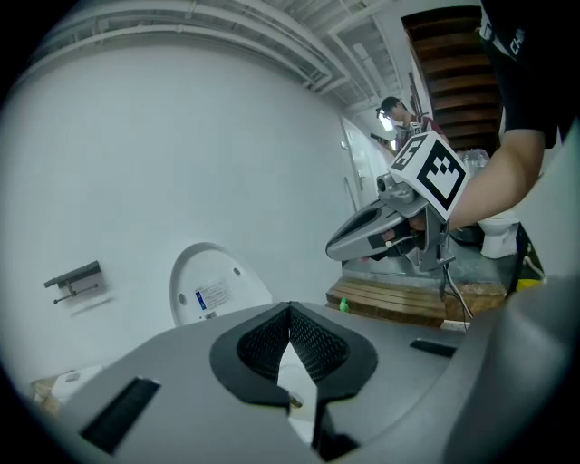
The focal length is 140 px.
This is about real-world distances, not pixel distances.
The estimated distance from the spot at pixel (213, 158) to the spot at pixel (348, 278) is 158cm.
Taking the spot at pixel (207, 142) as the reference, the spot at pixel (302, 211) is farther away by 47cm.
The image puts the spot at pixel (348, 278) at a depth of 140cm.
